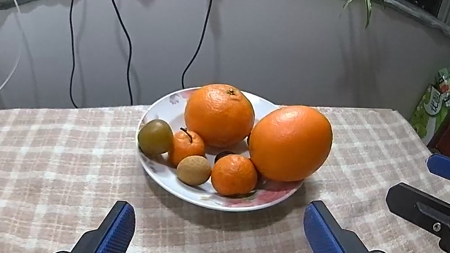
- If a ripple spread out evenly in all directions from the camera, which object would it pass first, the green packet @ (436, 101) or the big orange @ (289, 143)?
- The big orange
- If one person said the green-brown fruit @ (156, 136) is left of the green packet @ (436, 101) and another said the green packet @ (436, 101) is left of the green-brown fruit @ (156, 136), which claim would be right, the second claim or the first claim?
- The first claim
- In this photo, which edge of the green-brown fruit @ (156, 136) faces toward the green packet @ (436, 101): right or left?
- Right
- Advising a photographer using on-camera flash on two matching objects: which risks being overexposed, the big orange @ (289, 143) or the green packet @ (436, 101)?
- The big orange
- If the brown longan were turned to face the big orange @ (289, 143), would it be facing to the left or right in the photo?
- Right
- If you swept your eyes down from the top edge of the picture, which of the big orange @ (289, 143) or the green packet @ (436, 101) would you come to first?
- The green packet
